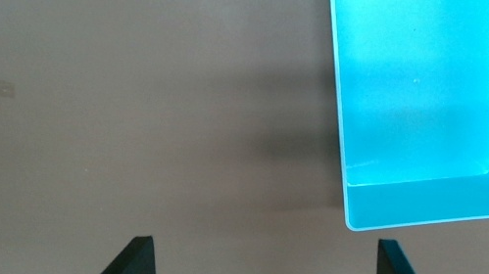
Which horizontal and vertical shift centers the end effector on the box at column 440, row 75? In centimetres, please. Use a full sentence.
Answer:
For the TCP to aim directly at the box, the required in-plane correction is 21.5 cm right and 6.6 cm up.
How much more forward travel do the fingers need to be level with the box? In centimetres, please. Use a full sentence.
Answer:
The gripper's remaining advance to be level with the box is 36.4 cm.
